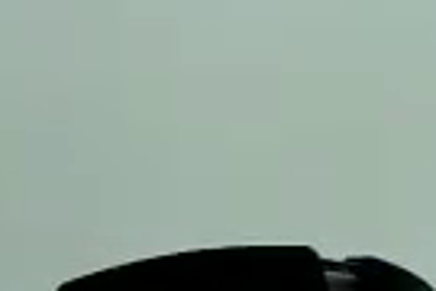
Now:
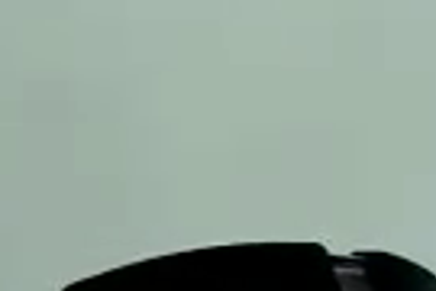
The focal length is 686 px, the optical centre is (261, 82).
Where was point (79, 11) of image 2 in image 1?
[86, 26]
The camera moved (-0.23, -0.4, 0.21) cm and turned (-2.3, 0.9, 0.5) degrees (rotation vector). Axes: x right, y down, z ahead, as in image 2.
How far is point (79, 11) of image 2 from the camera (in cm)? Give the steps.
In image 1: (86, 26)
Lens distortion: too large to triangulate
Estimated depth ≈ 25.3 cm
